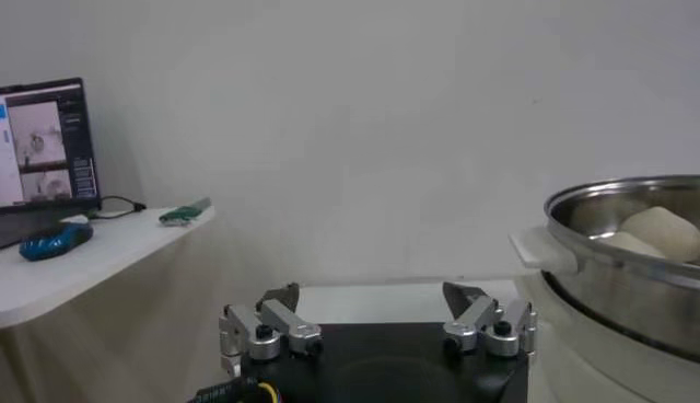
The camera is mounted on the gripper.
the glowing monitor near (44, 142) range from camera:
705 millimeters
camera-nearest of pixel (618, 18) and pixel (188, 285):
pixel (618, 18)
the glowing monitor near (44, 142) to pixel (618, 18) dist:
1048 millimeters
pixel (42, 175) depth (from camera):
713 millimeters
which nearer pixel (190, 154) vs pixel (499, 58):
pixel (499, 58)
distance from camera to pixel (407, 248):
715 millimeters
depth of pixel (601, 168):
614 millimeters
